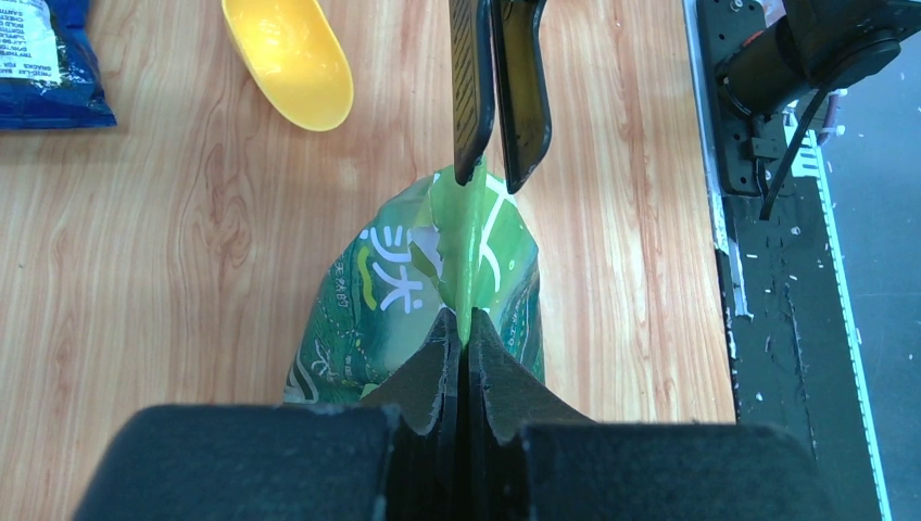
gripper advance to level with the blue bag located at (x=52, y=97):
5.4 inches
closest to end effector among the yellow scoop and the green bag located at (x=442, y=252):
the green bag
the blue bag located at (x=52, y=97) L/R of the jaws:
left
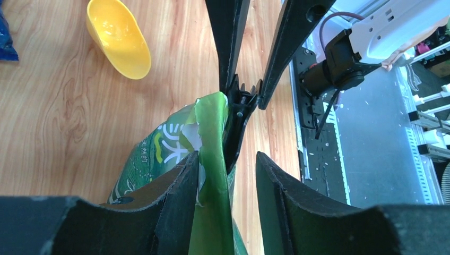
gripper advance to level with the blue bag located at (x=11, y=56):
4.7 inches
closest to end effector among the yellow scoop and the green bag located at (x=189, y=133):
the green bag
the blue bag located at (x=11, y=56) L/R of the jaws:
left
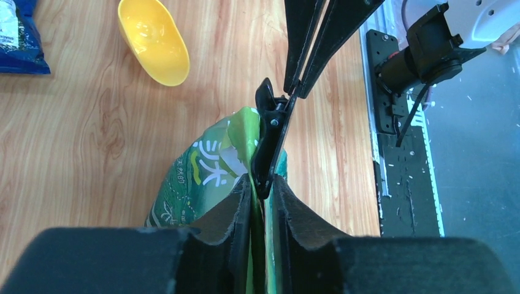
gripper advance to level with the blue bag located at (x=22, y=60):
5.1 inches
the yellow scoop L/R of the jaws:
left
